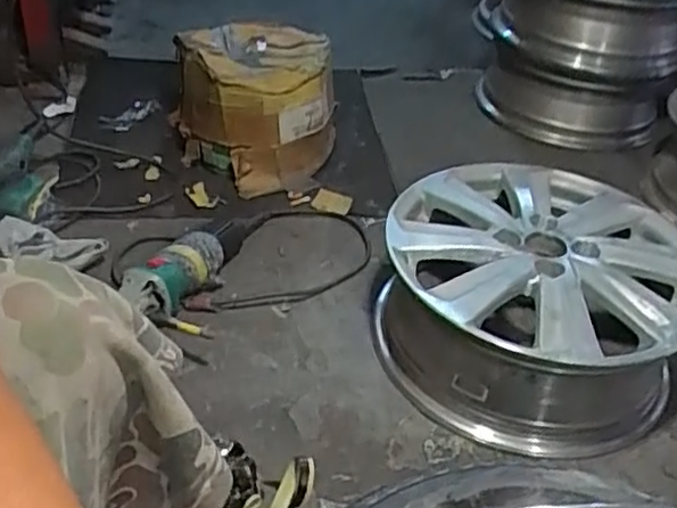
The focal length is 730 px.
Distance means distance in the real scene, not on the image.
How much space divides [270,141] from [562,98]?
0.622m

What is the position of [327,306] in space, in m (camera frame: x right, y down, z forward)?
(-0.016, 0.074, 1.032)

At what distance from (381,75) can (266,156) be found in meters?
0.465

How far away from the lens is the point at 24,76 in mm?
1557

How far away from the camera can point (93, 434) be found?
30.7 centimetres

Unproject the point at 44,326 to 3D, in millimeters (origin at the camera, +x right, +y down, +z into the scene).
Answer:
(-118, 29, 293)

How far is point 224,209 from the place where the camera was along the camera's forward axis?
1.190 metres

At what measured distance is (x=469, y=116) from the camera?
5.058ft

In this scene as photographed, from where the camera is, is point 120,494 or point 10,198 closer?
point 120,494

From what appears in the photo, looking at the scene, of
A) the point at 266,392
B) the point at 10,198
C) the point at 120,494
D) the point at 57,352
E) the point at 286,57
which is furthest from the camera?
the point at 286,57

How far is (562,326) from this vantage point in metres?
0.811

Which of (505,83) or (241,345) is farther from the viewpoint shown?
(505,83)

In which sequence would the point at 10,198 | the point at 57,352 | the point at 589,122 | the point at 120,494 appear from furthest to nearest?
the point at 589,122 > the point at 10,198 > the point at 120,494 > the point at 57,352

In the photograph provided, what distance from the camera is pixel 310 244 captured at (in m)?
1.148

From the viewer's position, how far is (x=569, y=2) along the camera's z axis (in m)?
1.348

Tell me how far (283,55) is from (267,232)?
32.5 cm

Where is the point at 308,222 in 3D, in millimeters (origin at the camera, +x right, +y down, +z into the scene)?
(-48, -51, 1189)

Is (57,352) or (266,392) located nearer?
(57,352)

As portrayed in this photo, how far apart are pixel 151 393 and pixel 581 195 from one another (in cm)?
83.1

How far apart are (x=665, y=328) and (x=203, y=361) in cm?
55.1

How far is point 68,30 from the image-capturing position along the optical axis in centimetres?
164.9

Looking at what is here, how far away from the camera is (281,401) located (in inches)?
35.43

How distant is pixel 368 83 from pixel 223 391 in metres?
0.892
